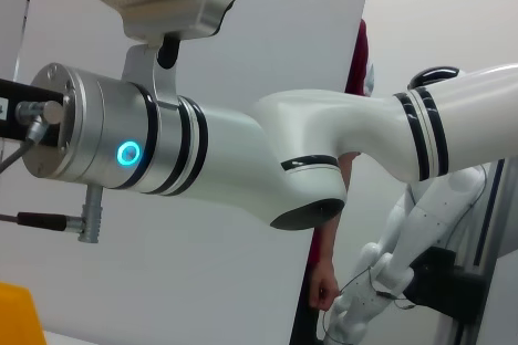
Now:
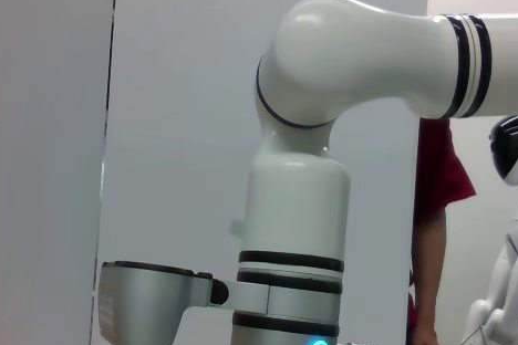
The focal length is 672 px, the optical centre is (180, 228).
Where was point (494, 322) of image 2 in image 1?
[382, 265]
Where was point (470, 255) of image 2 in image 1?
[370, 201]
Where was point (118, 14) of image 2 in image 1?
out of view
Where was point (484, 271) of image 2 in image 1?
[380, 217]
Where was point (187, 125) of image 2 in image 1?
[116, 20]
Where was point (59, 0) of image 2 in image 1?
out of view
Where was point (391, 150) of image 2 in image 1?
[321, 79]
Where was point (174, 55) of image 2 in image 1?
out of view
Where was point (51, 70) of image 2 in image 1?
out of view
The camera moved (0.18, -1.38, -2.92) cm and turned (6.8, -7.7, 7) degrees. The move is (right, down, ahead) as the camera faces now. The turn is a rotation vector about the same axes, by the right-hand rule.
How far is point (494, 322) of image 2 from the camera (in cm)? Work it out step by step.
Same point in image 1: (382, 265)
Lens distortion: small
Without the rotation = (382, 265) rotated by (-6.8, 7.7, -7) degrees = (497, 317)
Disparity in y = 317 - 322 = -5 px, too small to triangulate
Estimated depth ≈ 181.3 cm
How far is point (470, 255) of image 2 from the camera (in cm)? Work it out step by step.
Same point in image 1: (370, 201)
Lens distortion: small
Without the rotation = (370, 201) rotated by (-6.8, 7.7, -7) degrees = (472, 252)
Disparity in y = 252 - 255 = -3 px, too small to triangulate
Estimated depth ≈ 249.4 cm
